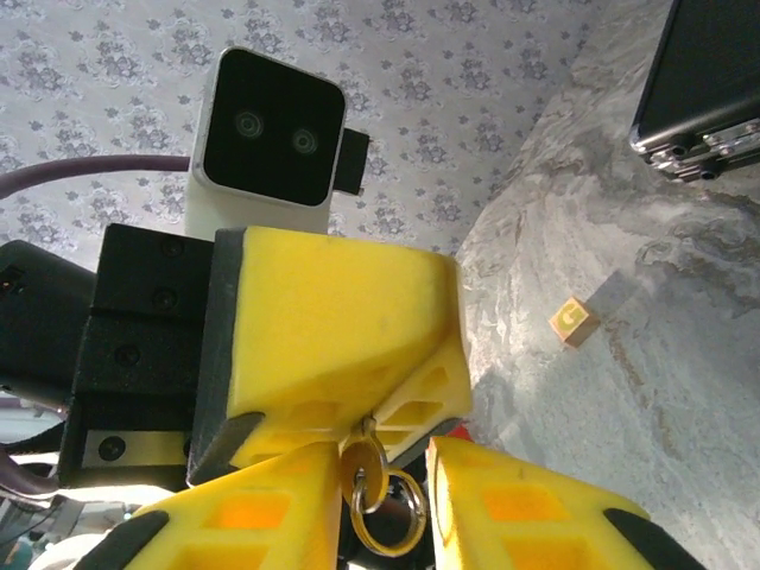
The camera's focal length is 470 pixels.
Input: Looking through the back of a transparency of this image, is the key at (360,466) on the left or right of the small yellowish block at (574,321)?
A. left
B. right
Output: B
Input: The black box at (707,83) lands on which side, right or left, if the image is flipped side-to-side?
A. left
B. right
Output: A
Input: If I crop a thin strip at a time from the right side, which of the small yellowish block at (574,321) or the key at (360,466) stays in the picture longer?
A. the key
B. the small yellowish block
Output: A
